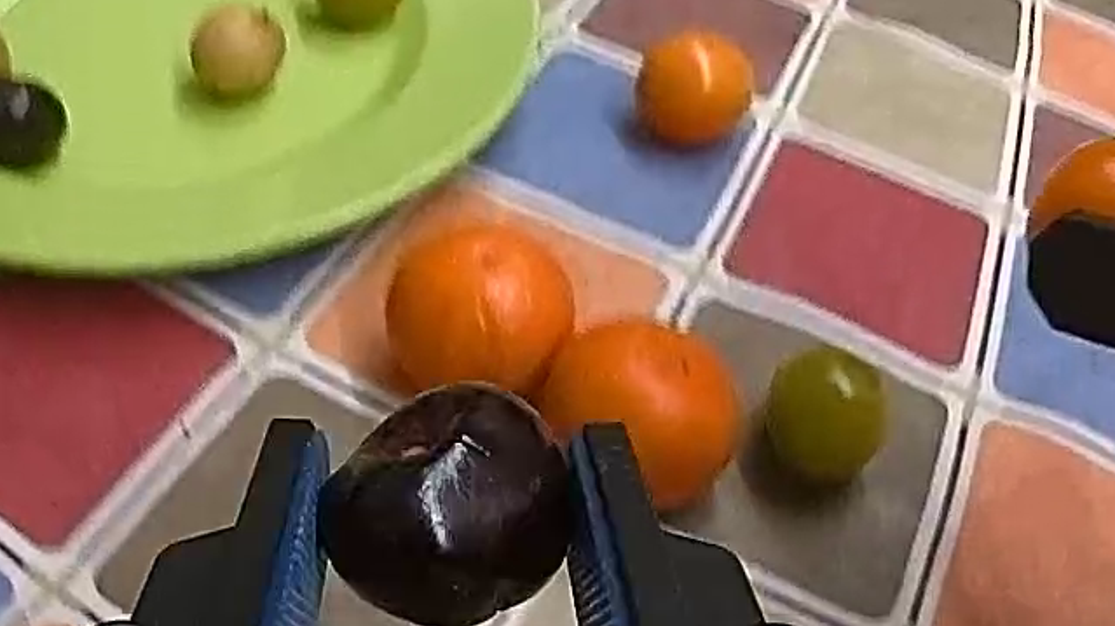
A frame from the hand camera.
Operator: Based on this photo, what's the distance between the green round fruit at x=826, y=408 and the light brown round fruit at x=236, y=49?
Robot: About 17.9 cm.
